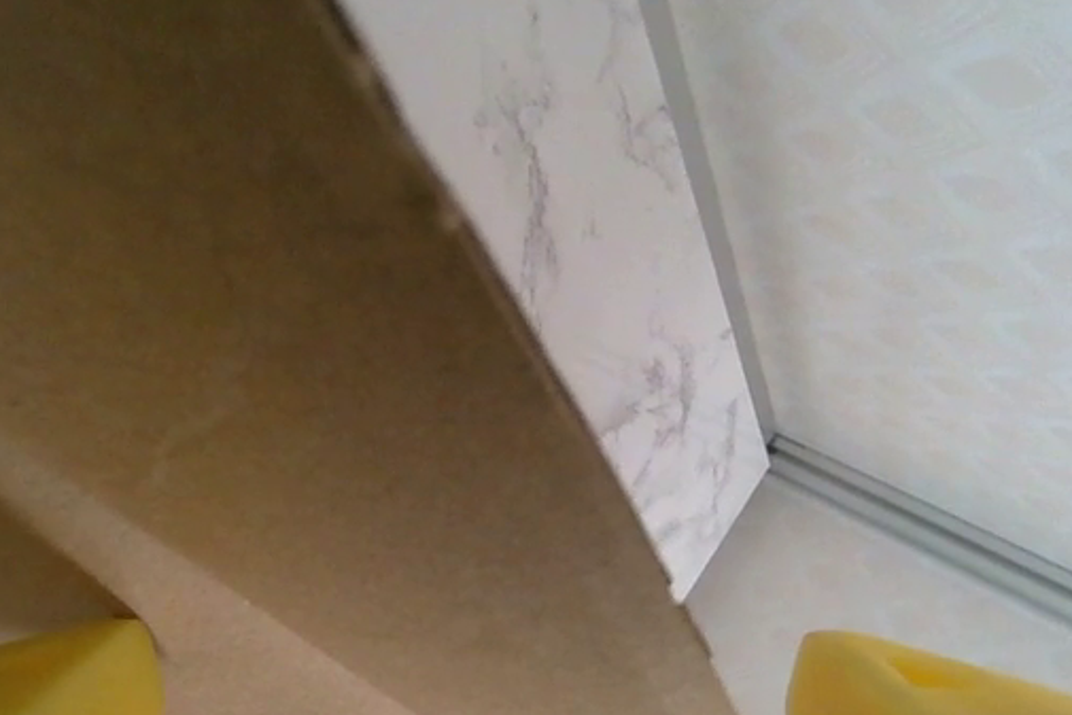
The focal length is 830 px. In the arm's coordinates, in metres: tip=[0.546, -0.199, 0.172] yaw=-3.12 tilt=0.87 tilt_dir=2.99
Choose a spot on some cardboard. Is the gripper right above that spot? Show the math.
Cardboard: at (493, 675)
Where the gripper would land: (476, 666)
Gap right in the picture: about -0.001 m
Gap up in the picture: about 0.001 m
Picture right, in the arm's axes = (cos(yaw), sin(yaw)) = (cos(-3.12), sin(-3.12)) = (-1.000, -0.022)
Picture up, in the arm's axes = (-sin(yaw), cos(yaw)) = (0.022, -1.000)
Move = gap right * picture right + gap up * picture up = -0.001 * (-1.000, -0.022) + 0.001 * (0.022, -1.000) = (0.001, -0.001) m
Goal = tip + move = (0.546, -0.199) + (0.001, -0.001) = (0.547, -0.200) m
Distance to move = sqrt(0.001^2 + (-0.001)^2) = 0.001 m
Lined up (within 0.02 m)? 0.001 < 0.02, so yes
